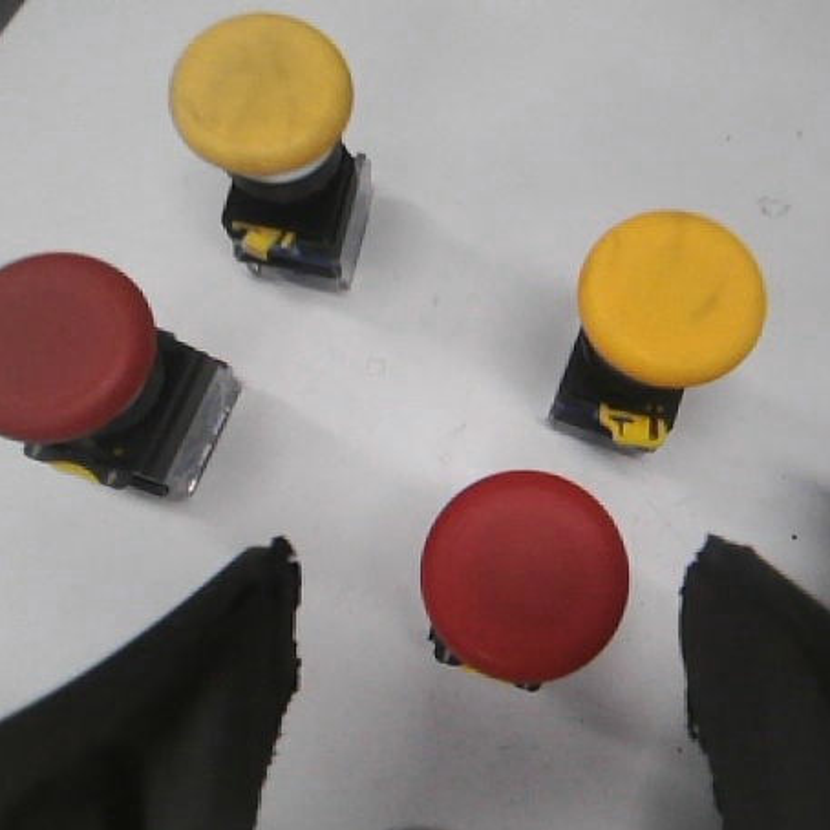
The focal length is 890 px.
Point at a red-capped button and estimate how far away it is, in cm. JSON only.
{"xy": [525, 565], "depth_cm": 16.3}
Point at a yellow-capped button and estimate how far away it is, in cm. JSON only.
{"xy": [671, 300], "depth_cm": 18.0}
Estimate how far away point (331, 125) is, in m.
0.19
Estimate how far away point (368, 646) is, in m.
0.23
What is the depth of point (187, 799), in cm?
8.5
